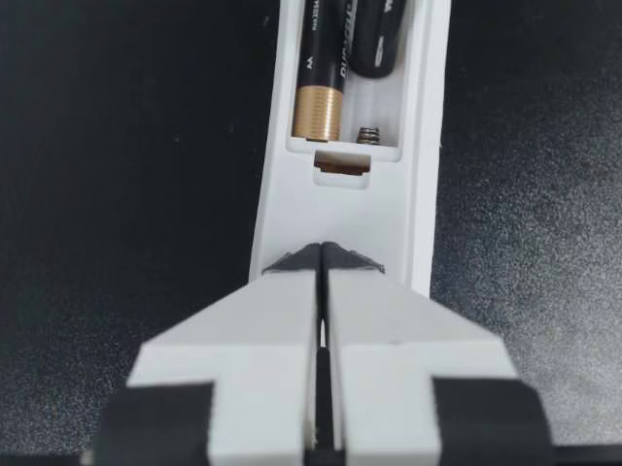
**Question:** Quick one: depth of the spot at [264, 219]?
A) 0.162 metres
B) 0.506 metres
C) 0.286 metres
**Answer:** A

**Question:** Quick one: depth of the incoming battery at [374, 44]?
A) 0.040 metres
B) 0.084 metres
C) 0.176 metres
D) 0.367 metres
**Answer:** C

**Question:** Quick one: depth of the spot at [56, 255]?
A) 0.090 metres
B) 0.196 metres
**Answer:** B

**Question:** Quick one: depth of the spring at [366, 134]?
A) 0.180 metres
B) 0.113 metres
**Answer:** A

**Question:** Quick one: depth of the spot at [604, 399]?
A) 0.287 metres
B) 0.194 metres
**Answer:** B

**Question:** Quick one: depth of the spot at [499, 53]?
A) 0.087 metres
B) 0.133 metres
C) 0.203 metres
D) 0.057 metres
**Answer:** C

